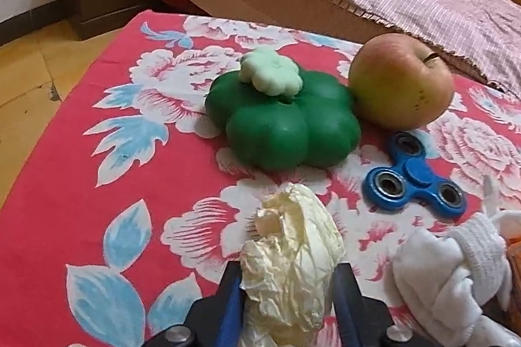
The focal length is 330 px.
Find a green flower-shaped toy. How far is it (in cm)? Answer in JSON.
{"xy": [284, 118], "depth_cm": 17.5}
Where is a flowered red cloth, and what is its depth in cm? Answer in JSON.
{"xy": [44, 208], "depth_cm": 13.8}
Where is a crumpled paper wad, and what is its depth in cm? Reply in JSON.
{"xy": [287, 267], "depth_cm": 11.2}
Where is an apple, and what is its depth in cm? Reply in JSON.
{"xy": [400, 81], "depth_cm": 19.1}
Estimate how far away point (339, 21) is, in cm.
76.6
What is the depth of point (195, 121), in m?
0.20
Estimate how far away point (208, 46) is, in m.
0.26
